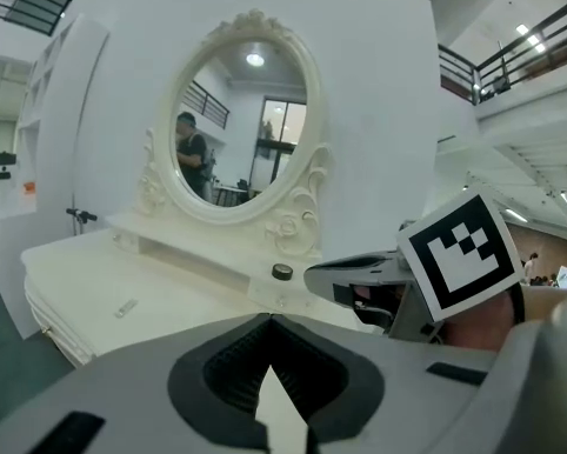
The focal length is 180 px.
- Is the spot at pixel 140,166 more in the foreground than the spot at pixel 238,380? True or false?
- False
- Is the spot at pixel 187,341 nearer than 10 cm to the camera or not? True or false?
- True
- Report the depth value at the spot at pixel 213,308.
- About 36.6 cm
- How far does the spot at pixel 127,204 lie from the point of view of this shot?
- About 58.0 cm
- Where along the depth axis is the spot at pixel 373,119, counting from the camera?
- About 44.1 cm
